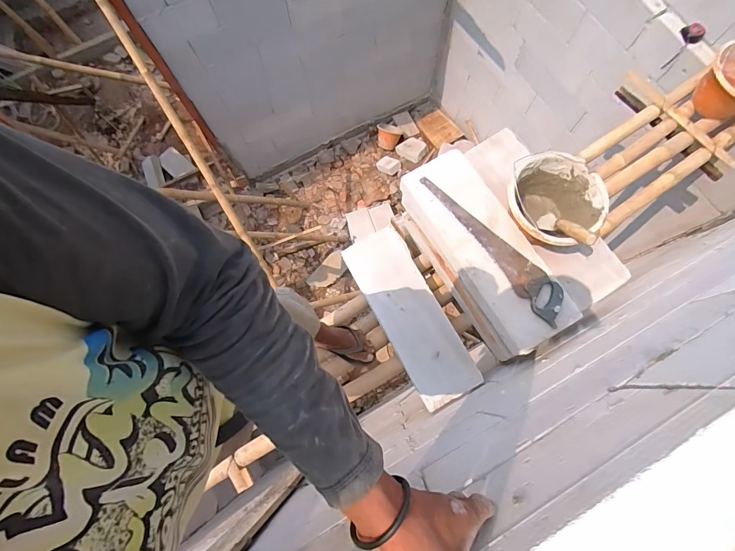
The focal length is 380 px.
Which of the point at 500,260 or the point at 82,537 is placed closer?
the point at 82,537

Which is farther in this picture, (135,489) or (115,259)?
(135,489)

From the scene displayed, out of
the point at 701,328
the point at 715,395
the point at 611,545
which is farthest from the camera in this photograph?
the point at 701,328

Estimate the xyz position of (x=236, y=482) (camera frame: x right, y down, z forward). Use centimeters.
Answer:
(-42.5, 67.0, 123.9)

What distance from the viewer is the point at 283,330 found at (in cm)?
28.8

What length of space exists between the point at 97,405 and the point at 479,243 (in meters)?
1.023

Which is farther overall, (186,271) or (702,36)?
(702,36)

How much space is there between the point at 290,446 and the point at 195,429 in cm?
8.7

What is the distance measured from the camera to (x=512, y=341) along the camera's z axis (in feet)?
3.382

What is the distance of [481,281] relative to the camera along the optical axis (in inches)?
41.90

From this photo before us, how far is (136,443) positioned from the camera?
233 millimetres

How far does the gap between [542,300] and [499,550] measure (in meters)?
0.823

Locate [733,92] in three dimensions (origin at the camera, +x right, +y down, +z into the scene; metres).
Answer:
(1.444, -0.724, 1.512)

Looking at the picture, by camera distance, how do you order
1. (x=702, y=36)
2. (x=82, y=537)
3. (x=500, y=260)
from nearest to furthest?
(x=82, y=537), (x=500, y=260), (x=702, y=36)

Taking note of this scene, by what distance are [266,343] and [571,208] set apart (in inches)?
43.70

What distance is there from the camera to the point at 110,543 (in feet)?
0.777

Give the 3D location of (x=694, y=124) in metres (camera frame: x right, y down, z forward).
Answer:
(1.386, -0.639, 1.621)

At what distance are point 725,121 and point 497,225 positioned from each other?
1.335 meters

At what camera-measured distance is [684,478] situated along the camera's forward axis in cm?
30.1

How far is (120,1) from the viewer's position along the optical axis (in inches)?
82.06

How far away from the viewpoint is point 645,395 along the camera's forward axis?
0.434 metres

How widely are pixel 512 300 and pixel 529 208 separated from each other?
0.352 m

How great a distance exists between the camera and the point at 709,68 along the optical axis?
1.603 metres
